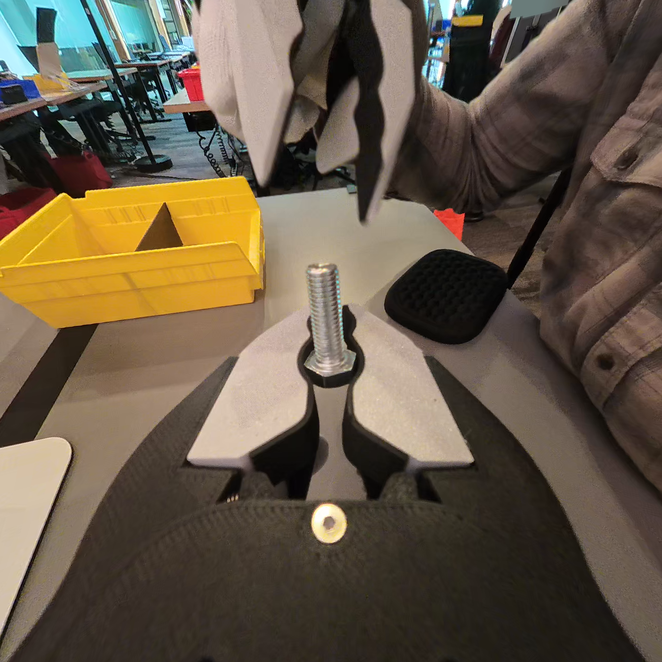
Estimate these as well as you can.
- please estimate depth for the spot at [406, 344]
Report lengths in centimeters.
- Around 10 cm.
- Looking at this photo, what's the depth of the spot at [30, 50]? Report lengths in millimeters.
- It's about 2910 mm away.
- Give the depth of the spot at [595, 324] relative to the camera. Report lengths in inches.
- 9 in.
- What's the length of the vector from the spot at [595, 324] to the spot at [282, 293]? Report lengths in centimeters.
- 34 cm
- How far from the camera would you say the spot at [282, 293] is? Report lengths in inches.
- Approximately 16 in.
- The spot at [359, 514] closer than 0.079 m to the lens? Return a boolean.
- True
